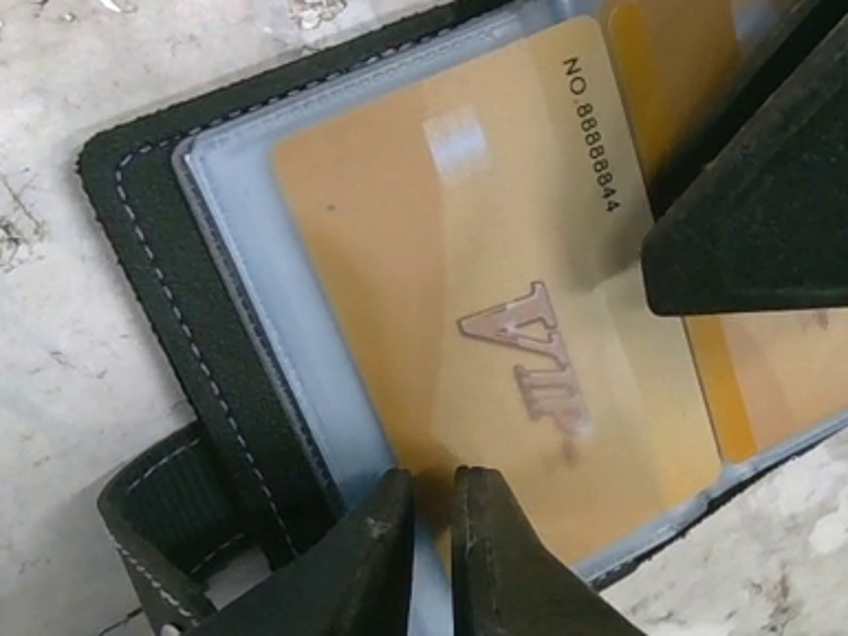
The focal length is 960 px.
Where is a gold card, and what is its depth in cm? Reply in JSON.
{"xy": [461, 190], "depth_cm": 14.1}
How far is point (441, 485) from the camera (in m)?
0.150
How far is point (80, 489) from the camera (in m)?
0.134
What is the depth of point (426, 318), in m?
0.143
